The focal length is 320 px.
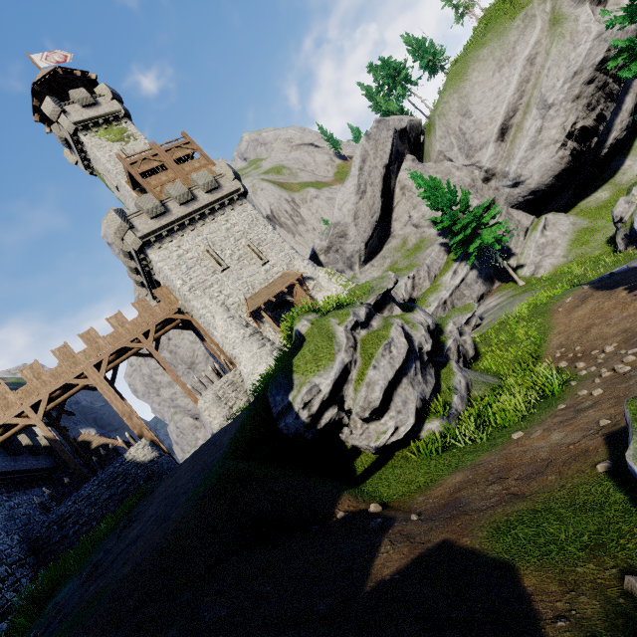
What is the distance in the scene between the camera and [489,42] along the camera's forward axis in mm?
32000

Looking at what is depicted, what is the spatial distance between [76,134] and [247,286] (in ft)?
75.3

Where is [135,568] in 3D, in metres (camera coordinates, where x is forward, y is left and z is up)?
(7.21, 4.13, -5.66)

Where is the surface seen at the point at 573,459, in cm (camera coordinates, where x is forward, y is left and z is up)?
(569, -456, -252)

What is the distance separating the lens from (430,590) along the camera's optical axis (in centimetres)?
389

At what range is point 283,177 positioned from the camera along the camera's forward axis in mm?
62469

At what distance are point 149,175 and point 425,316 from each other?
2802 centimetres

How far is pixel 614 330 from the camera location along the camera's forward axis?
1187 centimetres

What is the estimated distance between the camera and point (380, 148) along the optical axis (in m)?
33.5

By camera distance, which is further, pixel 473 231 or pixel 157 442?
pixel 473 231

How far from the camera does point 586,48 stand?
25.4 meters

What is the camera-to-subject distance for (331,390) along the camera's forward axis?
9.53m

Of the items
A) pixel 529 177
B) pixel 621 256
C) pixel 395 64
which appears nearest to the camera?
pixel 621 256

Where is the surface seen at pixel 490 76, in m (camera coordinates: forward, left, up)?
(30.95, -16.69, 23.55)

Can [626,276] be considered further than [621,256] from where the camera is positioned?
No

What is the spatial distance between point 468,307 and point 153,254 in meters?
24.2

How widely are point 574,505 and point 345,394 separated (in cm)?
606

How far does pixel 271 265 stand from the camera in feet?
88.4

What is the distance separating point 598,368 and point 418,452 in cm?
600

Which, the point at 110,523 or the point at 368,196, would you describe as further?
the point at 368,196

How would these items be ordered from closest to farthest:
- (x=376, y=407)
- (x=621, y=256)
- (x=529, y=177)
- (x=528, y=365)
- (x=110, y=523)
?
1. (x=376, y=407)
2. (x=528, y=365)
3. (x=110, y=523)
4. (x=621, y=256)
5. (x=529, y=177)

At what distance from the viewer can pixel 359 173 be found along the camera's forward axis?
3338cm

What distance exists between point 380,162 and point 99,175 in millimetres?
29603
